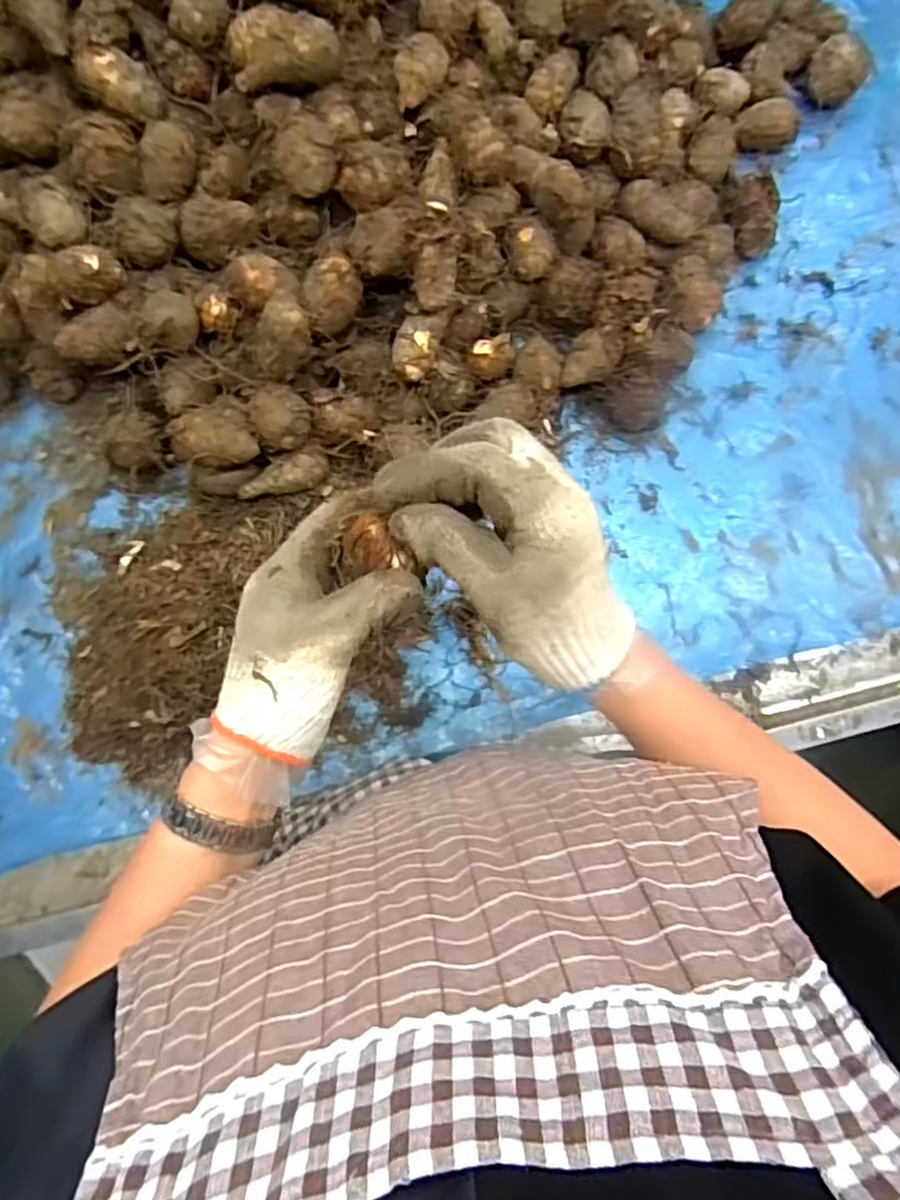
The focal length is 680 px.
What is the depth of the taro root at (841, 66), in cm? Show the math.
Edges: (863, 43), (808, 98)
Real span ≈ 6.7 cm
Span in pixels = √((863 − 808)² + (98 − 43)²) = 78 px
Depth = focal length × real span ÷ span in pixels = 680 × 6.7 ÷ 78 = 58.4 cm
